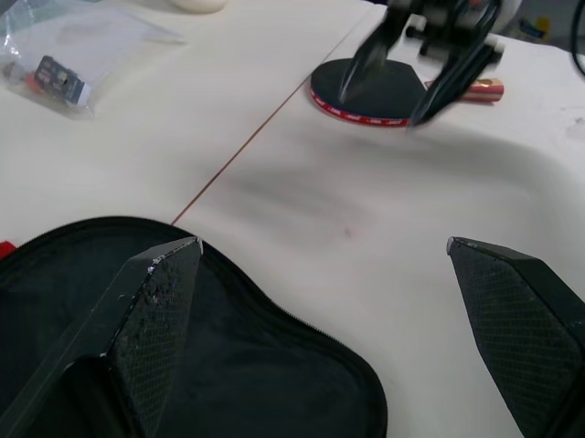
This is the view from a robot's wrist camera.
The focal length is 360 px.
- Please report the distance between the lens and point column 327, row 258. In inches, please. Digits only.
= 11.0
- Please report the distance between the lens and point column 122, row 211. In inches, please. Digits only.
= 11.5
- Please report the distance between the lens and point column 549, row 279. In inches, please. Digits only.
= 2.8
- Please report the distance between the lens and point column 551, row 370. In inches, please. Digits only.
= 2.4
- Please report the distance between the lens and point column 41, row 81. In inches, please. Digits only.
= 14.9
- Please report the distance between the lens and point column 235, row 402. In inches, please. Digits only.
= 8.1
